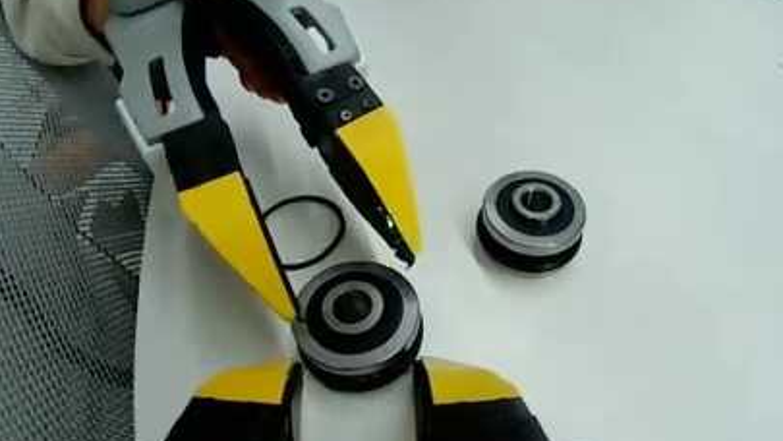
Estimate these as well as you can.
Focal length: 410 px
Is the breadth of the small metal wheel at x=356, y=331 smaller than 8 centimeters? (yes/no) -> yes
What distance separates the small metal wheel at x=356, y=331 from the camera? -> Maybe 11.6 centimeters.
